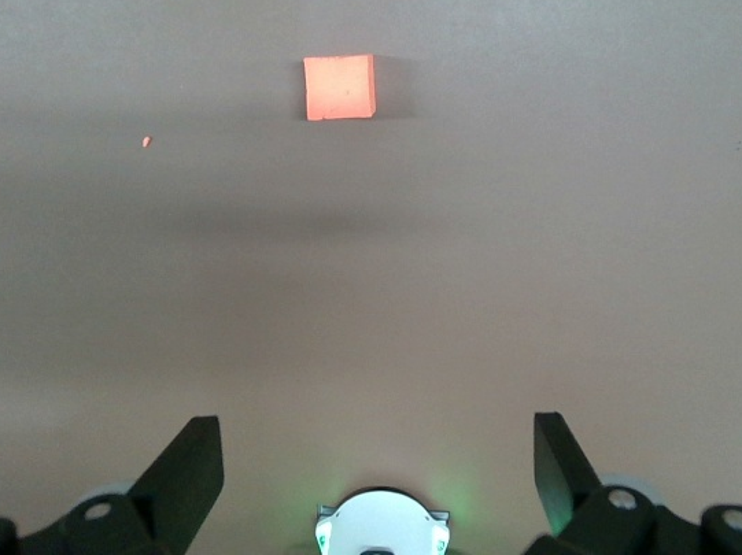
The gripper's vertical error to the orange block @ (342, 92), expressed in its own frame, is 15 cm up.
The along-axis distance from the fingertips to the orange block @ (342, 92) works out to 38 cm.
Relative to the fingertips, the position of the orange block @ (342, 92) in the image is higher.
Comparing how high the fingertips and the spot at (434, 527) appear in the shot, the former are higher.
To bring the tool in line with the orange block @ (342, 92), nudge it left.
